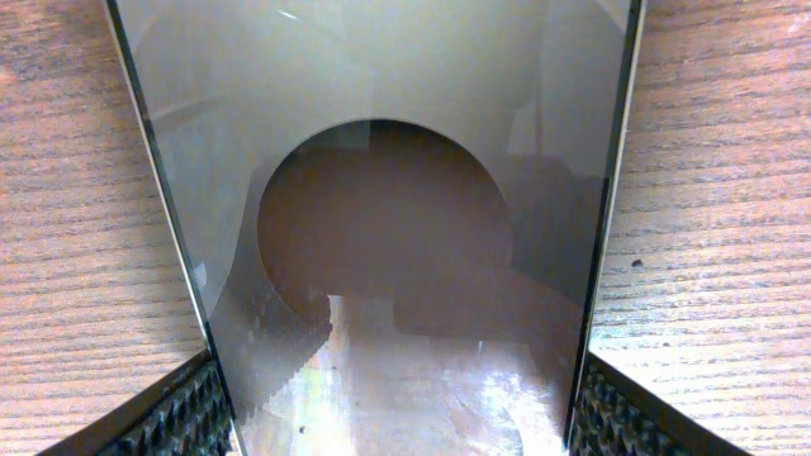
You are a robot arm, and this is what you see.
In the gripper frame, the vertical correction needed to align with the phone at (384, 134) is 5.7 cm up.
In camera coordinates, the phone has a depth of 6.6 cm.
The lateral shift required before the jaws line up with the phone is 0.3 cm to the left.
